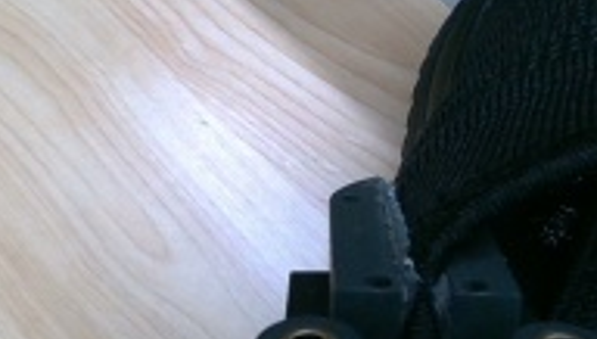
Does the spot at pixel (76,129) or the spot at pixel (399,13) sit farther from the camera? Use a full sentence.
Of the spot at pixel (76,129) and the spot at pixel (399,13), the more distant from the viewpoint is the spot at pixel (399,13).
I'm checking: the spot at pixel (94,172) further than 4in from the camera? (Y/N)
Y
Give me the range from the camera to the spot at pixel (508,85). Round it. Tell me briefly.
The scene depth at the spot at pixel (508,85) is 5in.
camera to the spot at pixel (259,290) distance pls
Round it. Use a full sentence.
Along the camera's viewing axis, the spot at pixel (259,290) is 8in out.
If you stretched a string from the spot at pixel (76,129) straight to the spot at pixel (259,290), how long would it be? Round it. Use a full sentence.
The distance separating the spot at pixel (76,129) and the spot at pixel (259,290) is roughly 3in.
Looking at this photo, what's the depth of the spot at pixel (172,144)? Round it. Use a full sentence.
Measured from the camera, the spot at pixel (172,144) is 9in away.
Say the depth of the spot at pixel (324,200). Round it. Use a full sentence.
The spot at pixel (324,200) appears at a camera distance of 9in.
